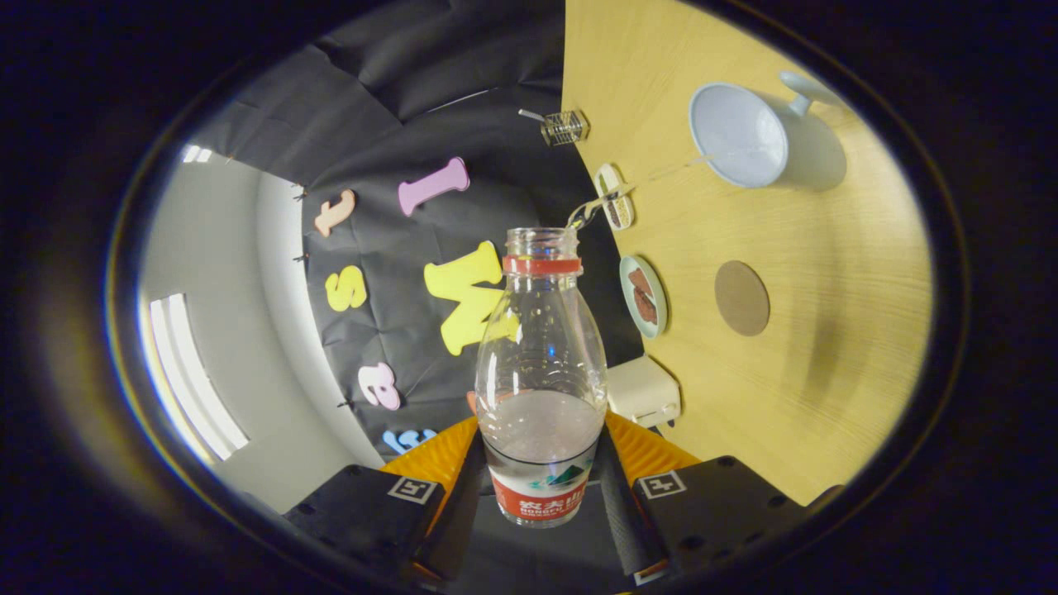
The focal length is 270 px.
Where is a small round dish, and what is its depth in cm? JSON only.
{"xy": [645, 311], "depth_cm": 57.4}
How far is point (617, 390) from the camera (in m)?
0.54
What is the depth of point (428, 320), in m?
0.94
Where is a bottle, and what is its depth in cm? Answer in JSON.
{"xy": [541, 358], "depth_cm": 9.2}
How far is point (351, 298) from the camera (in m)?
1.00
